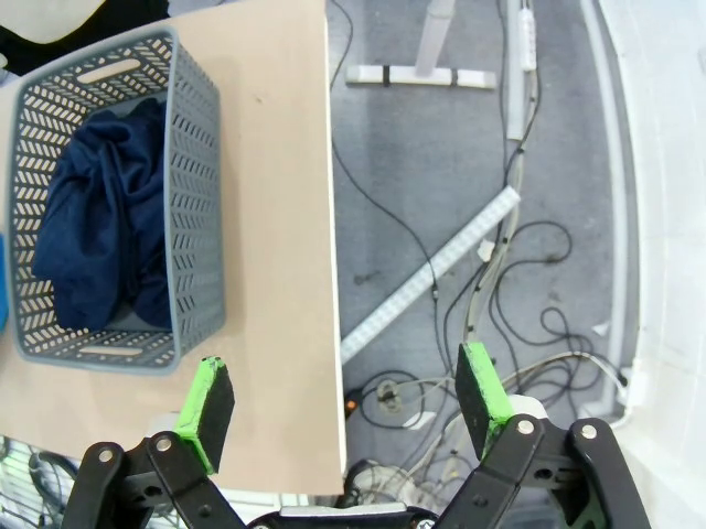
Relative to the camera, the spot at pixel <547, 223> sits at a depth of 123.7 centimetres.
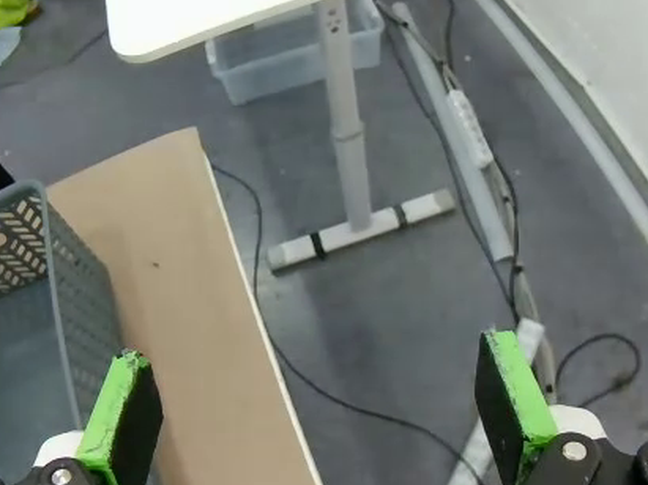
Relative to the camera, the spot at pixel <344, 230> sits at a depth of 146.0 centimetres.
